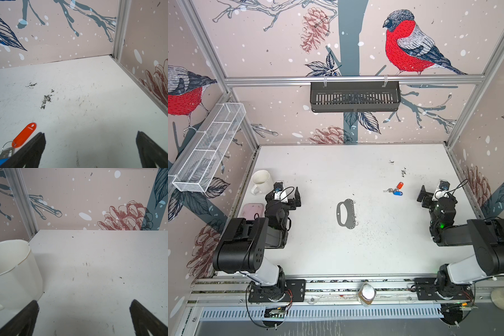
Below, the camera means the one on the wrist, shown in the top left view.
**Question:** What's the fingertip-to-target distance if the target is the red tag @ x=24, y=135?
**Answer:** 17.3 centimeters

